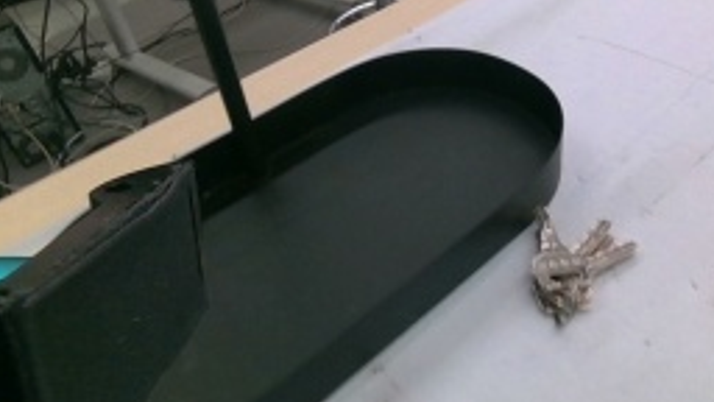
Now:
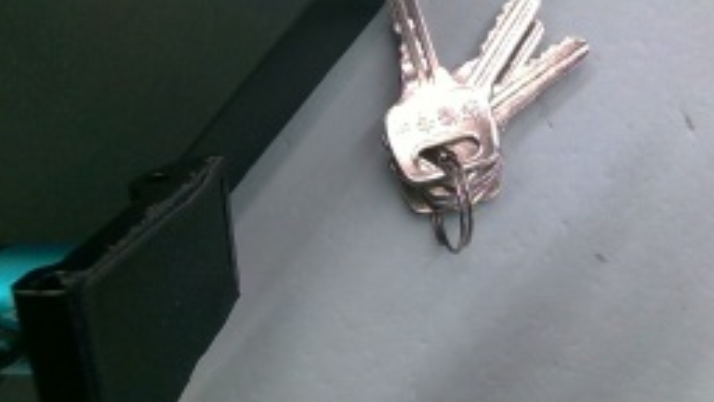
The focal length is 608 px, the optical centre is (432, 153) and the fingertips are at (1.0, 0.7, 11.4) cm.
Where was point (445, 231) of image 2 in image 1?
[561, 321]
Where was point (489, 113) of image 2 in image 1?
[586, 265]
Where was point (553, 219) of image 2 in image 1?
[620, 322]
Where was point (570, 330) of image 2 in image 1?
[631, 376]
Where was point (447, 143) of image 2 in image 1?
[565, 275]
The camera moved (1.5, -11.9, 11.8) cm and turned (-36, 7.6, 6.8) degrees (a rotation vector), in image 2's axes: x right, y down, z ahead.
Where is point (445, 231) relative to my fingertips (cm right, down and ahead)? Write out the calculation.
In image 1: (561, 321)
Lens distortion: small
Corrected for the turn = (561, 321) rotated by (36, -7.6, -6.8) degrees = (475, -86)
Parallax in y = -86 - 231 = -317 px
Pixels from centre = -86 - 153 = -239 px
Depth = (focal length * move down - pixels from centre * move ahead) / parallax = (608 * (-11.9) - (-239) * 11.8) / (-317) = (-7235.2 - (-2820.2)) / (-317) = -4415 / (-317) = 13.9 cm
Right of the camera = (x - centre x) * depth / focal length = (445 - 432) * 13.9 / 608 = 0.3 cm
Down from the camera = (y - centre y) * depth / focal length = (231 - 153) * 13.9 / 608 = 1.8 cm
From the fingertips = (right, down, depth) - fingertips = (0.3, 1.8, 13.9) - (1.0, 0.7, 11.4) = (-0.7, 1.1, 2.5) cm
Between the fingers? no
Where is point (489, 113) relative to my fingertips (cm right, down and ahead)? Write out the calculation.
In image 1: (586, 265)
Lens distortion: small
Corrected for the turn = (586, 265) rotated by (36, -7.6, -6.8) degrees = (499, -152)
Parallax in y = -152 - 113 = -265 px
Pixels from centre = -152 - 153 = -305 px
Depth = (focal length * move down - pixels from centre * move ahead) / parallax = (608 * (-11.9) - (-305) * 11.8) / (-265) = (-7235.2 - (-3599)) / (-265) = -3636.2 / (-265) = 13.7 cm
Right of the camera = (x - centre x) * depth / focal length = (489 - 432) * 13.7 / 608 = 1.3 cm
Down from the camera = (y - centre y) * depth / focal length = (113 - 153) * 13.7 / 608 = -0.9 cm
From the fingertips = (right, down, depth) - fingertips = (1.3, -0.9, 13.7) - (1.0, 0.7, 11.4) = (0.3, -1.6, 2.3) cm
Between the fingers? no
